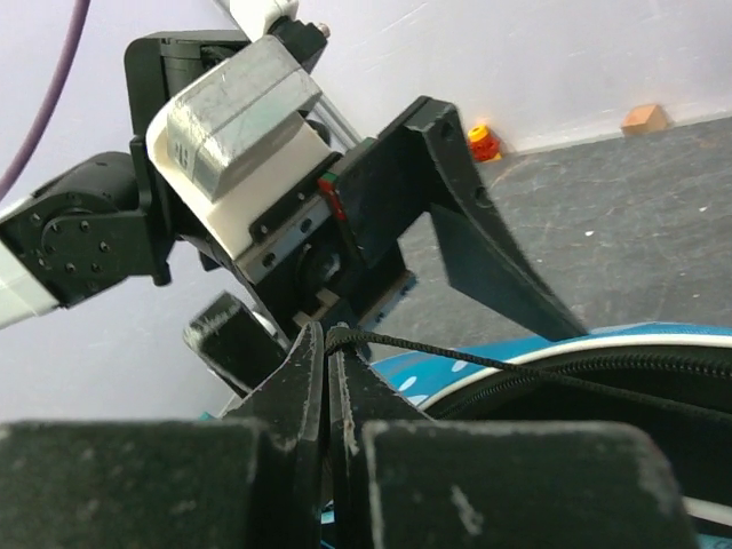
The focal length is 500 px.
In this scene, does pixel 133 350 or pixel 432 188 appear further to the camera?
pixel 133 350

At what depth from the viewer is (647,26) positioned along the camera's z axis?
0.51 m

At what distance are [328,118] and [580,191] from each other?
20.25 inches

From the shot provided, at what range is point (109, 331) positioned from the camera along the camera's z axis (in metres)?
0.76

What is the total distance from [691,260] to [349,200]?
1.184ft

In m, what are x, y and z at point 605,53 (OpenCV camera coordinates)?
(0.261, -0.242, 0.556)

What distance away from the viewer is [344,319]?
21.7 centimetres

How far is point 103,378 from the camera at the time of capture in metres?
0.76

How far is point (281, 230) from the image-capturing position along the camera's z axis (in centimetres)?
18.6

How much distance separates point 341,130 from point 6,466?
0.96 meters

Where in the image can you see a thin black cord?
(446,356)

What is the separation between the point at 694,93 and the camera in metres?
0.54

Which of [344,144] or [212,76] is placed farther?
[344,144]

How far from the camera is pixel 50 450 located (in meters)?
0.03

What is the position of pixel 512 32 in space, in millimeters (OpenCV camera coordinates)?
(173, -287, 598)

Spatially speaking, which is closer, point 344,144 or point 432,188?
point 432,188

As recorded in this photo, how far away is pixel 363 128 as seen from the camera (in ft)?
3.05

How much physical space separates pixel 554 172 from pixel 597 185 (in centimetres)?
7.7
